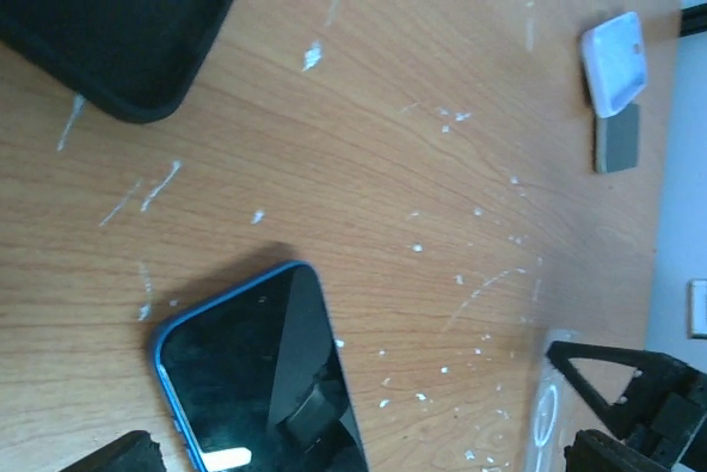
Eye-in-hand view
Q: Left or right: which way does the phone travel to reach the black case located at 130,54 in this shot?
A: Left.
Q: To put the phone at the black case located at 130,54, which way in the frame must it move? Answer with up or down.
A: Up.
